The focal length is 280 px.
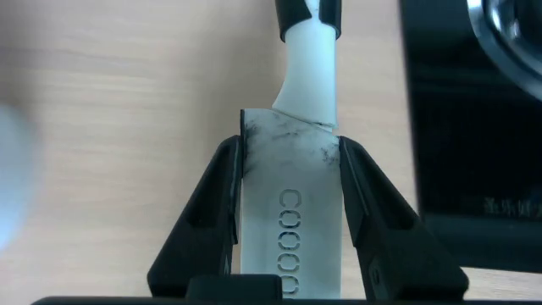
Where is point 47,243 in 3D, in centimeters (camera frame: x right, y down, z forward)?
(-18.6, 7.7, 23.1)

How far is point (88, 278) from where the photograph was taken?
0.743 ft

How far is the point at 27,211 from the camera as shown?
0.23m

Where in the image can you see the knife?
(292, 203)

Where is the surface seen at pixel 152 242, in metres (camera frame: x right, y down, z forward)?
(-0.097, 0.075, 0.229)

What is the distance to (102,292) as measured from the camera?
22.0 centimetres

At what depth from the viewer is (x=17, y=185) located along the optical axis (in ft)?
0.74

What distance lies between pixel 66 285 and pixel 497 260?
366 millimetres

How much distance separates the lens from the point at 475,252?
24.0 centimetres

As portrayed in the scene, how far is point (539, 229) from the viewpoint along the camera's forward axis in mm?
243

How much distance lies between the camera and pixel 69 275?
0.23 metres

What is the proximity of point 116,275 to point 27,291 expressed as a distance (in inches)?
2.74

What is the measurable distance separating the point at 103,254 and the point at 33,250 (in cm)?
5.7

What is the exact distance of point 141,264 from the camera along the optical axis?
0.23 m

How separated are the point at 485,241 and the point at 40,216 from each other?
15.17 inches
